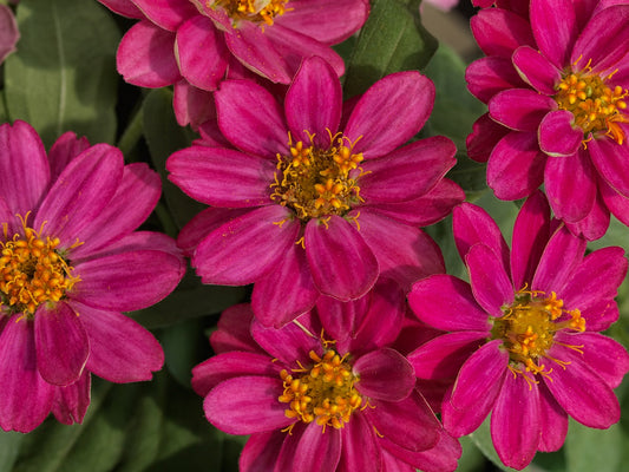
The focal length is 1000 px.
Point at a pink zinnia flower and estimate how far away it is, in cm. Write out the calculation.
Location: (318, 190)
Edge pixels: (181, 235), (454, 148)
Apparent span = √((454 - 181)² + (235 - 148)²) = 287 px
True span ≈ 5.2 cm
Distance = focal length × true span / apparent span = 1000 × 5.2 / 287 = 18.1 cm
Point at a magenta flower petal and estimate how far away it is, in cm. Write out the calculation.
Location: (128, 280)
Edge pixels: (72, 289), (184, 269)
Apparent span = √((184 - 72)² + (289 - 269)²) = 114 px
True span ≈ 2.1 cm
Distance = focal length × true span / apparent span = 1000 × 2.1 / 114 = 18.4 cm
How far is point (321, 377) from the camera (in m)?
0.19
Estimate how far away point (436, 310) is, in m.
0.18
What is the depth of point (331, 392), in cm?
18.8
